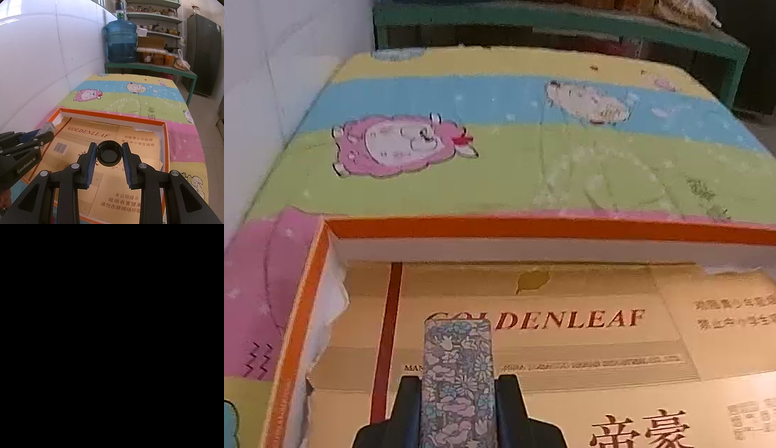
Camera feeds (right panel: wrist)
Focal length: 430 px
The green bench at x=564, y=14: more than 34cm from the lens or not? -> yes
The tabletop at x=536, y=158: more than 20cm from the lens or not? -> yes
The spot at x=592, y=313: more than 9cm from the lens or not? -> yes
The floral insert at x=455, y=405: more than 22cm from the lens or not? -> no
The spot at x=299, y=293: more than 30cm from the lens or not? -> no
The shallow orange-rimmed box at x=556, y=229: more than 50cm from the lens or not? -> no
